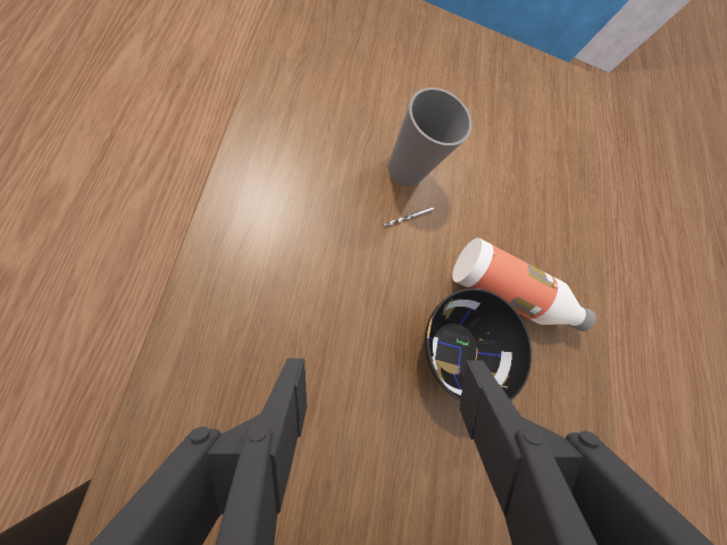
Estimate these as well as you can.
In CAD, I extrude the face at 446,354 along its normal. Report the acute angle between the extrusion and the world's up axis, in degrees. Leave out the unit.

0

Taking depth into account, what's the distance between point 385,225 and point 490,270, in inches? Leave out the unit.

5.4

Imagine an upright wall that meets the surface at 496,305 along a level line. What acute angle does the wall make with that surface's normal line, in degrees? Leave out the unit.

72

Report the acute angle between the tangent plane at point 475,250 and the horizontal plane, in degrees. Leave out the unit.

89

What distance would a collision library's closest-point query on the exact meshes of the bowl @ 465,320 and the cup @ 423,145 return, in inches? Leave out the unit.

6.0

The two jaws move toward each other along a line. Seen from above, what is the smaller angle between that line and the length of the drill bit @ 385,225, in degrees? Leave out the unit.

26

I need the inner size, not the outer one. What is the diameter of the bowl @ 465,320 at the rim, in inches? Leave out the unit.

4.7

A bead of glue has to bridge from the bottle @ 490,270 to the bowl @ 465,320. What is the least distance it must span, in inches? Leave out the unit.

0.5

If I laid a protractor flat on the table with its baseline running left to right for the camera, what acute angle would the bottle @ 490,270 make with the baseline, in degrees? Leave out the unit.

23

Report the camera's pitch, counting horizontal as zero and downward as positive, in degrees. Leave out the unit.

68

